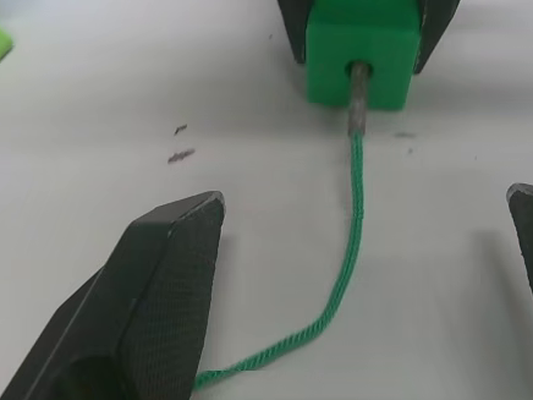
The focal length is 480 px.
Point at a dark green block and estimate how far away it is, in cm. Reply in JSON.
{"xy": [366, 11], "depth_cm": 12.0}
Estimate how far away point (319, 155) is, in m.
0.130
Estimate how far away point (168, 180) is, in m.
0.127
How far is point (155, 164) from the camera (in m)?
0.131
